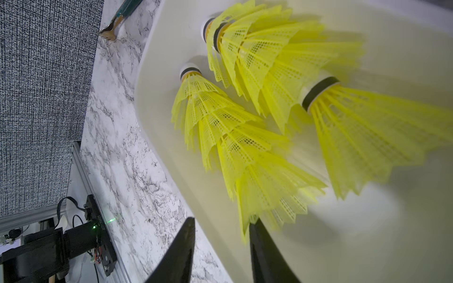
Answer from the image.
gripper line to the green-handled fork at (123, 14), vertical (wrist cam) (cm; positive means down) = -15.1
the green-handled fork at (123, 14) left or right of hand = left
fingertip plane to the green-handled fork at (123, 14) (cm) = 31.2
